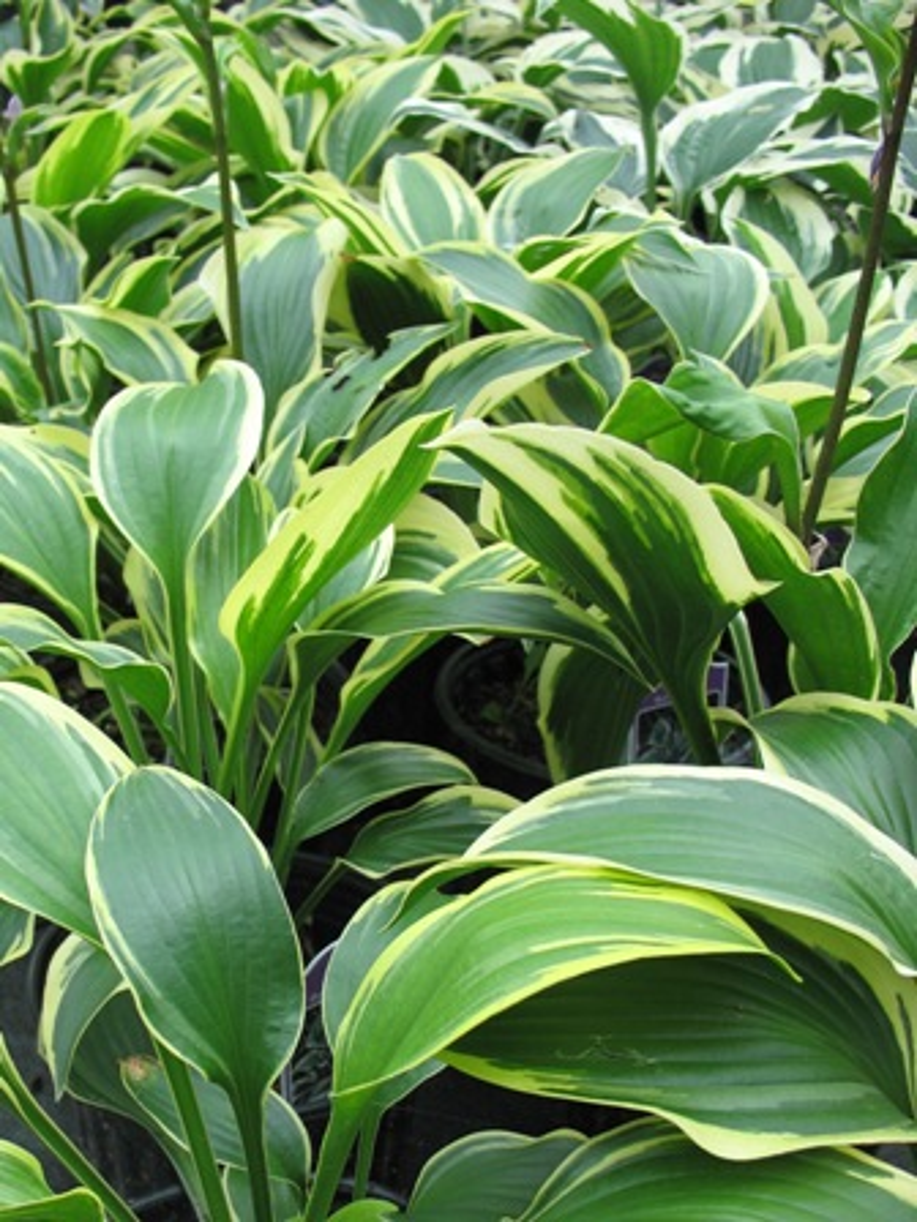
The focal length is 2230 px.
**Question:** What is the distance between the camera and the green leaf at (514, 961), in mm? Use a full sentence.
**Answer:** The camera sees the green leaf at (514, 961) at a depth of 933 millimetres.

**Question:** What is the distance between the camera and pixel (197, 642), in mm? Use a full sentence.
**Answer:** The camera sees pixel (197, 642) at a depth of 1233 millimetres.

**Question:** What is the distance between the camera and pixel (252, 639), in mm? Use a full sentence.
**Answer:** The camera sees pixel (252, 639) at a depth of 1161 millimetres.

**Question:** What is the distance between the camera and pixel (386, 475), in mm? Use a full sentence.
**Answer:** The camera sees pixel (386, 475) at a depth of 1131 millimetres.

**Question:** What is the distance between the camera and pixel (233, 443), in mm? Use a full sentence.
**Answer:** The camera sees pixel (233, 443) at a depth of 1261 millimetres.

